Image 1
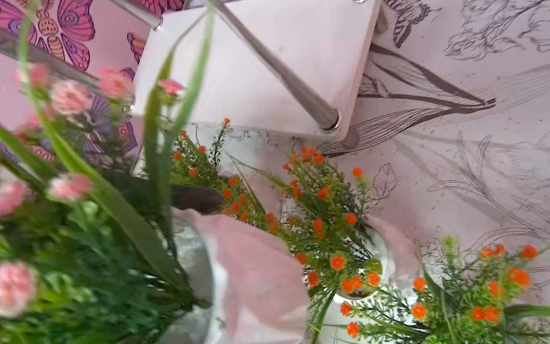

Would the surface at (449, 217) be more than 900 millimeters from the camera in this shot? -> no
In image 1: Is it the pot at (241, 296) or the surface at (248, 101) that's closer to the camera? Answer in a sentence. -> The pot at (241, 296) is nearer the lens.
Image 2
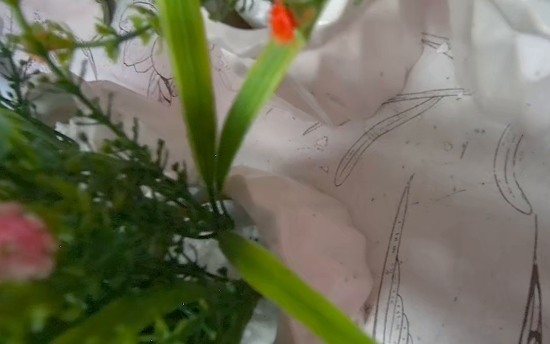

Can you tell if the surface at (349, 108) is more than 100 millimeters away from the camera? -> yes
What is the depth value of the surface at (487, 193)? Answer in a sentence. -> It's about 150 millimeters away.
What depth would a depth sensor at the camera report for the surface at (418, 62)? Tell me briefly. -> Estimated at 173 millimeters.
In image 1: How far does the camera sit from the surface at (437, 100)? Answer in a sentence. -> The camera is 399 millimeters from the surface at (437, 100).
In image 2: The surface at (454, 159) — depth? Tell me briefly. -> Roughly 158 millimeters.
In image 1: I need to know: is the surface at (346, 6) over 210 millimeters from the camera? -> yes
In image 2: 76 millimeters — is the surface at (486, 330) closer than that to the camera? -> no
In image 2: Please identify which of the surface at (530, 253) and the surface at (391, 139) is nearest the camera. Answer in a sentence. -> That would be the surface at (530, 253).
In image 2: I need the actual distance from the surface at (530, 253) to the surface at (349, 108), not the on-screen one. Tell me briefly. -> Roughly 99 millimeters.
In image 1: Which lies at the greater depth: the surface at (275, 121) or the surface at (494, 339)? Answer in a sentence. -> My answer is the surface at (275, 121).
